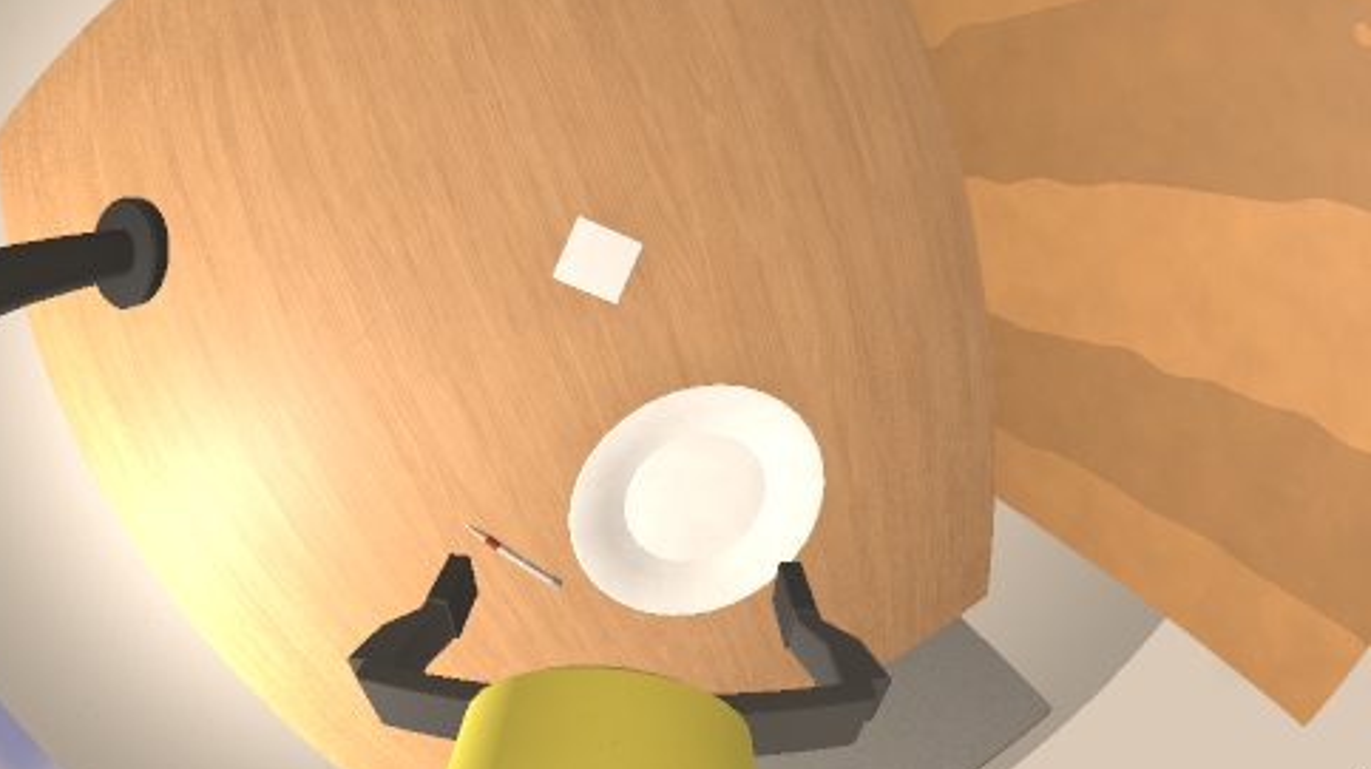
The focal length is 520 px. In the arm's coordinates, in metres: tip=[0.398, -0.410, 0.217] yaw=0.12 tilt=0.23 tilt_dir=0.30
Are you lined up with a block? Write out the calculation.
Block: pixel (597, 259)
Going straight down, the gripper lands at: (570, 369)
Offset right in the image ≈ 0.019 m
Offset up in the image ≈ 0.079 m
Image right, in the arm's axes = (cos(yaw), sin(yaw)) = (cos(0.12), sin(0.12)) = (0.993, 0.120)
Image up, in the arm's axes = (-sin(yaw), cos(yaw)) = (-0.120, 0.993)
Move = offset right * image right + offset up * image up = 0.019 * (0.993, 0.120) + 0.079 * (-0.120, 0.993) = (0.009, 0.081) m
Goal = tip + move = (0.398, -0.410) + (0.009, 0.081) = (0.407, -0.329) m
Length of the move = sqrt(0.009^2 + 0.081^2) = 0.081 m
Lined up (within 0.02 m)? 0.081 >= 0.02, so no
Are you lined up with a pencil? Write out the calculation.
Pencil: pixel (515, 557)
Going straight down, the gripper lands at: (570, 369)
Offset right in the image ≈ -0.056 m
Offset up in the image ≈ -0.153 m
Image right, in the arm's axes = (cos(yaw), sin(yaw)) = (cos(0.12), sin(0.12)) = (0.993, 0.120)
Image up, in the arm's axes = (-sin(yaw), cos(yaw)) = (-0.120, 0.993)
Move = offset right * image right + offset up * image up = -0.056 * (0.993, 0.120) + (-0.153) * (-0.120, 0.993) = (-0.037, -0.159) m
Goal = tip + move = (0.398, -0.410) + (-0.037, -0.159) = (0.361, -0.569) m
Length of the move = sqrt((-0.037)^2 + (-0.159)^2) = 0.163 m
Lined up (within 0.02 m)? 0.163 >= 0.02, so no
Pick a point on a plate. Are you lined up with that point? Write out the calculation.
Plate: pixel (696, 500)
Going straight down, the gripper lands at: (570, 369)
Offset right in the image ≈ 0.097 m
Offset up in the image ≈ -0.117 m
Image right, in the arm's axes = (cos(yaw), sin(yaw)) = (cos(0.12), sin(0.12)) = (0.993, 0.120)
Image up, in the arm's axes = (-sin(yaw), cos(yaw)) = (-0.120, 0.993)
Move = offset right * image right + offset up * image up = 0.097 * (0.993, 0.120) + (-0.117) * (-0.120, 0.993) = (0.110, -0.105) m
Goal = tip + move = (0.398, -0.410) + (0.110, -0.105) = (0.508, -0.515) m
Length of the move = sqrt(0.110^2 + (-0.105)^2) = 0.152 m
Lined up (within 0.02 m)? 0.152 >= 0.02, so no
